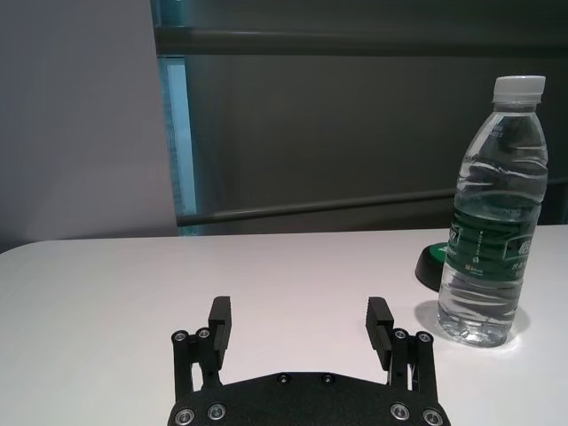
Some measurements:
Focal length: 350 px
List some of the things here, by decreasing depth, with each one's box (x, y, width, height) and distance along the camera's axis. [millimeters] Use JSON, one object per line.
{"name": "black and green button", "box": [415, 242, 32, 50], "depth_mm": 392}
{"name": "clear plastic water bottle", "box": [438, 76, 110, 271], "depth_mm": 260}

